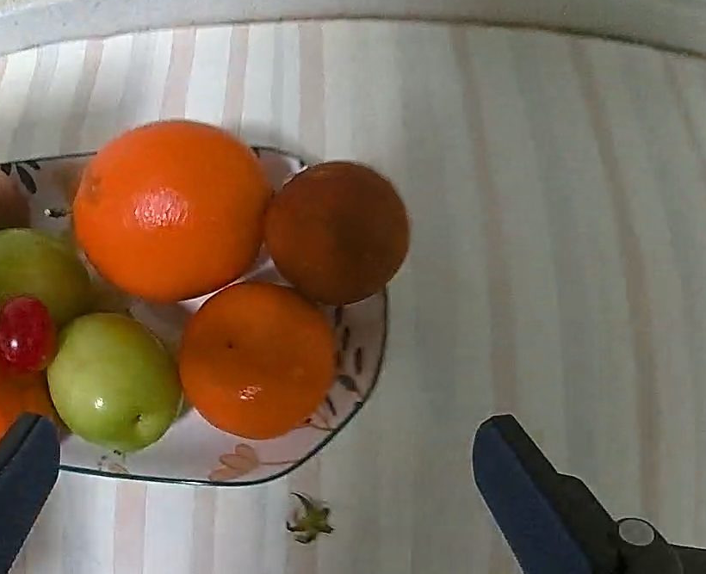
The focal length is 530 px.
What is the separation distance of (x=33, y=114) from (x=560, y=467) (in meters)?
0.37

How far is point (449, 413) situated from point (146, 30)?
297mm

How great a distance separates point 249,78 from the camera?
29.4 cm

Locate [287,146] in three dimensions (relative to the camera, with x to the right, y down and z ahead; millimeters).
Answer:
(-35, -76, 281)

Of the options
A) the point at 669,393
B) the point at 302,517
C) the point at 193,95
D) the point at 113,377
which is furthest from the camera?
the point at 193,95

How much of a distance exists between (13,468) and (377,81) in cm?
27.7

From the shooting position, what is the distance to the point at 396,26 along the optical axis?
31.1 cm

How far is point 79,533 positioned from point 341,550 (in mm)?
126

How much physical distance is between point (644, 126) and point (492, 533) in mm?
259

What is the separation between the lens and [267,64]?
0.977 feet

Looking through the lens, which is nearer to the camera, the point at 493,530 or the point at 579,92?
the point at 493,530

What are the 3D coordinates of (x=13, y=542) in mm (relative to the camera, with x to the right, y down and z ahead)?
(-63, 51, 79)

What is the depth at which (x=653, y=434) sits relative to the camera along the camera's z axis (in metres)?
0.24

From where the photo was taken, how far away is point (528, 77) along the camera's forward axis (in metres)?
0.30

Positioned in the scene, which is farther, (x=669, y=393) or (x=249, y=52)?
(x=249, y=52)

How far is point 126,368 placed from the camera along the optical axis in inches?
7.33

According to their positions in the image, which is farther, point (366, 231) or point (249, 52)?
point (249, 52)

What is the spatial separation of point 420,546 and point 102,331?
0.17 meters

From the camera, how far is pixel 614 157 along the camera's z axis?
29.1 cm

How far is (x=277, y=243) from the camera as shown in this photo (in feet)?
0.65

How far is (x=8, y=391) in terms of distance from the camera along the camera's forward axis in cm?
17.1

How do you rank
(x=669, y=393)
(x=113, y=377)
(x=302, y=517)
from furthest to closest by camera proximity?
(x=669, y=393) → (x=302, y=517) → (x=113, y=377)

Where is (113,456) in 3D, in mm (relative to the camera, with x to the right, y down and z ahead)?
(-101, 75, 206)
